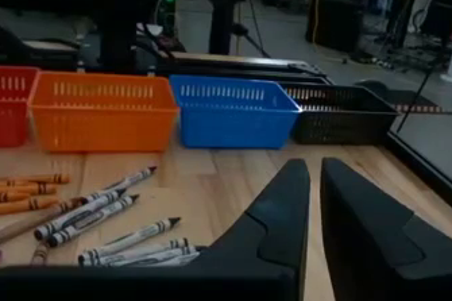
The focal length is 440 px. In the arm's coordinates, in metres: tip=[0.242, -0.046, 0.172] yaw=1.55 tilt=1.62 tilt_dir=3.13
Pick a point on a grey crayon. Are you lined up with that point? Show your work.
Grey crayon: pixel (165, 224)
Where the gripper would land if it went straight down: below the picture
Error right in the picture ≈ -0.072 m
Error up in the picture ≈ 0.226 m
Picture right, in the arm's axes = (cos(yaw), sin(yaw)) = (cos(1.55), sin(1.55)) = (0.021, 1.000)
Picture up, in the arm's axes = (-sin(yaw), cos(yaw)) = (-1.000, 0.021)
Move = error right · picture right + error up · picture up = -0.072 · (0.021, 1.000) + 0.226 · (-1.000, 0.021) = (-0.228, -0.067) m
New position = tip + move = (0.242, -0.046) + (-0.228, -0.067) = (0.014, -0.113) m
Distance to move = √((-0.228)² + (-0.067)²) = 0.238 m
Lined up (within 0.02 m)? 0.238 ≥ 0.02, so no
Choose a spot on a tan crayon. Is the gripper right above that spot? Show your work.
Tan crayon: pixel (33, 222)
Where the gripper would land if it went straight down: below the picture
Error right in the picture ≈ -0.175 m
Error up in the picture ≈ 0.206 m
Picture right, in the arm's axes = (cos(yaw), sin(yaw)) = (cos(1.55), sin(1.55)) = (0.021, 1.000)
Picture up, in the arm's axes = (-sin(yaw), cos(yaw)) = (-1.000, 0.021)
Move = error right · picture right + error up · picture up = -0.175 · (0.021, 1.000) + 0.206 · (-1.000, 0.021) = (-0.210, -0.171) m
New position = tip + move = (0.242, -0.046) + (-0.210, -0.171) = (0.032, -0.217) m
Distance to move = √((-0.210)² + (-0.171)²) = 0.271 m
Lined up (within 0.02 m)? 0.271 ≥ 0.02, so no
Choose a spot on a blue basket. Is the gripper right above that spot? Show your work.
Blue basket: pixel (240, 112)
Where the gripper would land if it went straight down: below the picture
Error right in the picture ≈ -0.025 m
Error up in the picture ≈ 0.390 m
Picture right, in the arm's axes = (cos(yaw), sin(yaw)) = (cos(1.55), sin(1.55)) = (0.021, 1.000)
Picture up, in the arm's axes = (-sin(yaw), cos(yaw)) = (-1.000, 0.021)
Move = error right · picture right + error up · picture up = -0.025 · (0.021, 1.000) + 0.390 · (-1.000, 0.021) = (-0.391, -0.017) m
New position = tip + move = (0.242, -0.046) + (-0.391, -0.017) = (-0.149, -0.063) m
Distance to move = √((-0.391)² + (-0.017)²) = 0.391 m
Lined up (within 0.02 m)? 0.391 ≥ 0.02, so no
